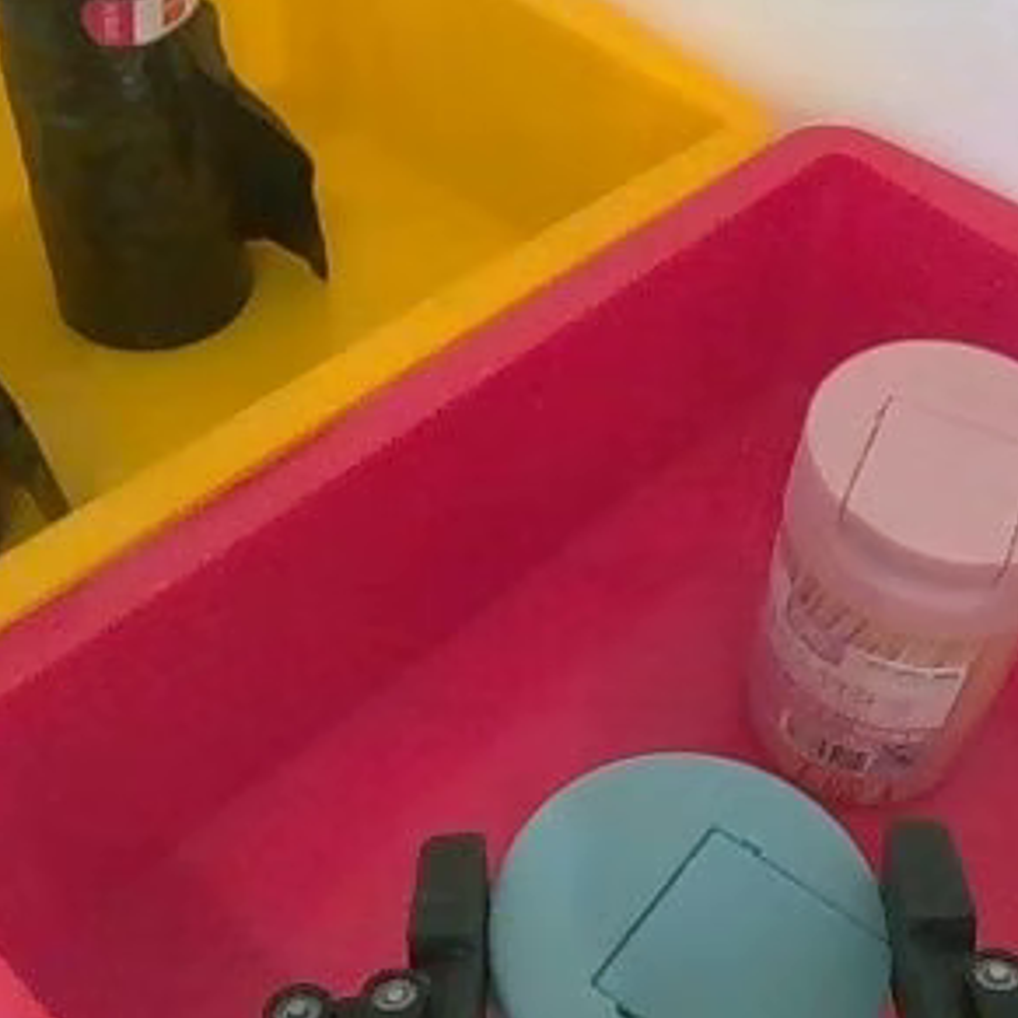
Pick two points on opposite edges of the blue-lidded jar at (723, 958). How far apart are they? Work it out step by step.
Real size ≈ 4.5 cm
Edge pixels: (491, 958), (890, 958)
Apparent size = 890 − 491 = 399 px
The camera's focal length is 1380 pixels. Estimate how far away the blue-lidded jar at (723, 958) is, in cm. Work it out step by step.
Distance from the camera = focal length × real size ÷ apparent size = 1380 × 4.5 ÷ 399 = 15.6 cm
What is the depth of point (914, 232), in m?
0.287
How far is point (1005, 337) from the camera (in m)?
0.286
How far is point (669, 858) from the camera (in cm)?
16.0
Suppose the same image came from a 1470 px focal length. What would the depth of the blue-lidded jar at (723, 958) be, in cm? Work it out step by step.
Distance from the camera = focal length × real size ÷ apparent size = 1470 × 4.5 ÷ 399 = 16.6 cm
